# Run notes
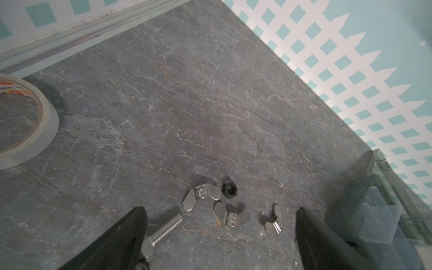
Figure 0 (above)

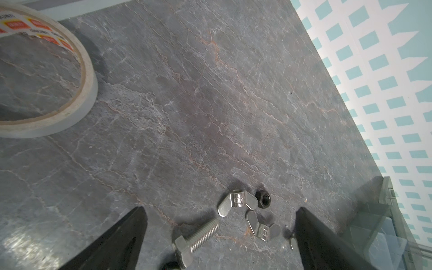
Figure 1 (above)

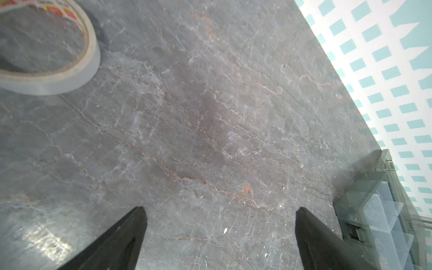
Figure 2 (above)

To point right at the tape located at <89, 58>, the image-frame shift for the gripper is up.
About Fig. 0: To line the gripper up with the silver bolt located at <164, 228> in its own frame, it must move 8.8 cm down.
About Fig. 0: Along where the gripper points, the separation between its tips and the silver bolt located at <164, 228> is 5.0 cm.
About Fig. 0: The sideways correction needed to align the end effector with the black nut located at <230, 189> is 2.0 cm right.
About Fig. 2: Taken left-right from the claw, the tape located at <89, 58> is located 11.8 cm left.
